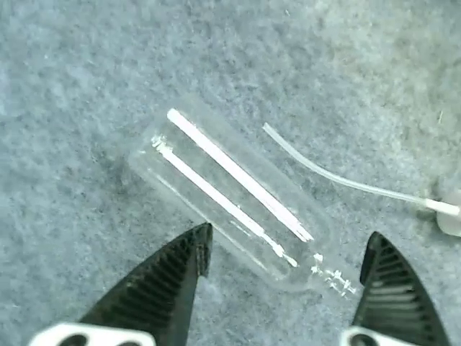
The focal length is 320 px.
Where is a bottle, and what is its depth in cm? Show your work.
Location: (191, 155)
Opposite edges: (152, 123), (351, 294)
Apparent size = √((351 - 152)² + (294 - 123)²) = 262 px
Actual size ≈ 13.4 cm
Depth = focal length · actual size / apparent size = 320 · 13.4 / 262 = 16.4 cm
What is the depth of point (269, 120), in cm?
16.7
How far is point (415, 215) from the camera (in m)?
0.173
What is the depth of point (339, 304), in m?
0.169
